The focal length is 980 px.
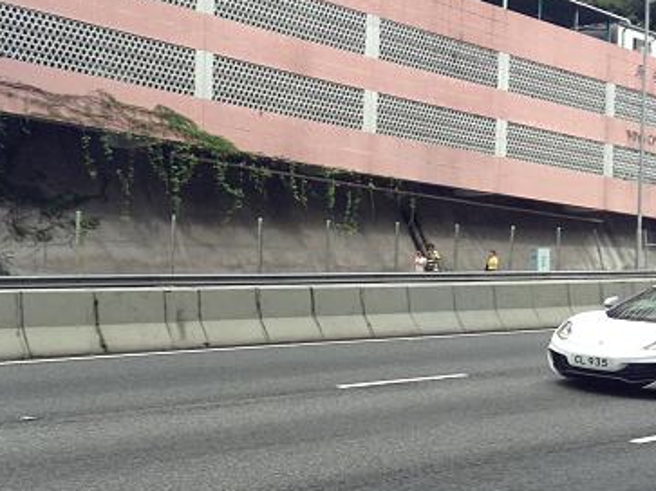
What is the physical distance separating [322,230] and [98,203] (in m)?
9.24

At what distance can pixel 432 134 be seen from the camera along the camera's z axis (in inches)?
1613

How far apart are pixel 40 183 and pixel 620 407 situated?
2460 centimetres

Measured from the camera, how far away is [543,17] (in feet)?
166

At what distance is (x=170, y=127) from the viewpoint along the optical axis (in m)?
32.2

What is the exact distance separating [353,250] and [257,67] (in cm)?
815

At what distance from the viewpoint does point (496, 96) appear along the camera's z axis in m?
43.6

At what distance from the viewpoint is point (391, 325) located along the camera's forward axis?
17.2 meters

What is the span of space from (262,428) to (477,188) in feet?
116

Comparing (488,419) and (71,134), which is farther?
(71,134)

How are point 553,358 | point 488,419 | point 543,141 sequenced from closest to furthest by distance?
point 488,419, point 553,358, point 543,141

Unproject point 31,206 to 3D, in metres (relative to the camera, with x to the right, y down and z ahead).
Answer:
(-9.30, -1.22, 30.55)

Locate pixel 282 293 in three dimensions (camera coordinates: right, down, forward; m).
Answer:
(-0.74, 0.78, 15.93)

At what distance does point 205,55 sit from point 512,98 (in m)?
16.6

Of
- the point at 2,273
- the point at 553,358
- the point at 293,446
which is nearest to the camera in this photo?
the point at 293,446

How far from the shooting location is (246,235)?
35.2 m

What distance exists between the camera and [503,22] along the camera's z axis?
44.2 meters

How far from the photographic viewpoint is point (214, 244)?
3404 cm

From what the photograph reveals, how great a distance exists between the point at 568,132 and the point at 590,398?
126ft

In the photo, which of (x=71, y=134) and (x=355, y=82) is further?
(x=355, y=82)

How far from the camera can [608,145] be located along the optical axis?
161 ft

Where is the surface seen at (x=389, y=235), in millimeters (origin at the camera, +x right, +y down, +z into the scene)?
(2495, -397, 39942)

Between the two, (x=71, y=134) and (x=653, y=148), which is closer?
(x=71, y=134)
